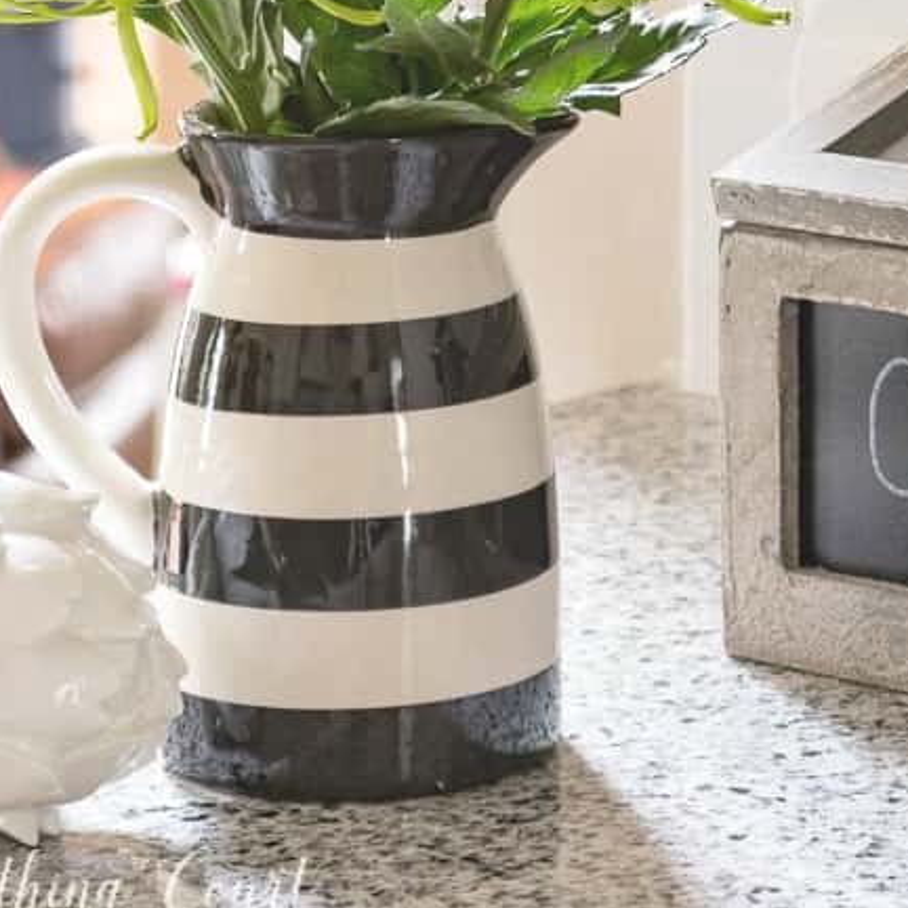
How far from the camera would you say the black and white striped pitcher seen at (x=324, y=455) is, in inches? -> About 43.7 in.
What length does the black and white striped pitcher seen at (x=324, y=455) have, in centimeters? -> It comes to about 16.1 cm.
